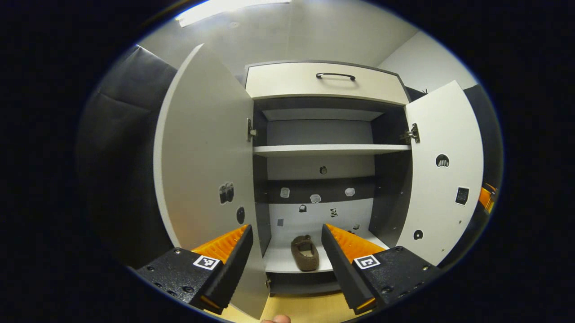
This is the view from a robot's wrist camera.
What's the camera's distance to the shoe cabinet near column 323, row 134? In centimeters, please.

62.3

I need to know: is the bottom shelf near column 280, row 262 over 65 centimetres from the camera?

nope

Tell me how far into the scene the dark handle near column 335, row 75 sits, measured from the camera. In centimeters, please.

33.7

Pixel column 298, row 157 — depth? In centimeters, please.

62.1

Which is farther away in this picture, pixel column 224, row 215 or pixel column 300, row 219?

pixel column 300, row 219

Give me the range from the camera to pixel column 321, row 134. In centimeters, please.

62.4

